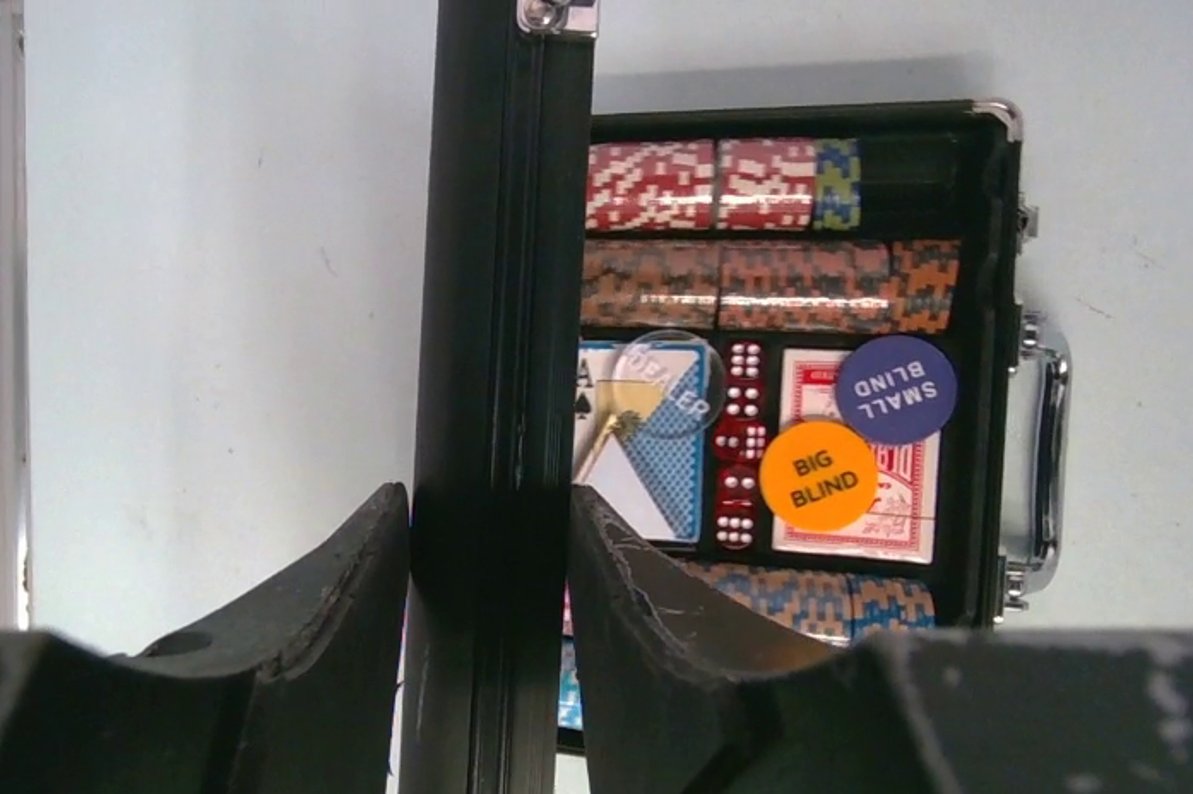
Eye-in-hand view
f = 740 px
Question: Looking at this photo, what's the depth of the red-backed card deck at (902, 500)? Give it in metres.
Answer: 0.317

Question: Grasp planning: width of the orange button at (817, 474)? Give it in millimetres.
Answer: 49

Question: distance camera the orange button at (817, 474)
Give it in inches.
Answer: 12.7

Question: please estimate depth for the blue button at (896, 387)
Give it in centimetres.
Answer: 31.3

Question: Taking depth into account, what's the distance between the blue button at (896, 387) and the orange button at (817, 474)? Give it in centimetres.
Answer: 4.9

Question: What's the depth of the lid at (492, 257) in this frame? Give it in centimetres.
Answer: 13.5

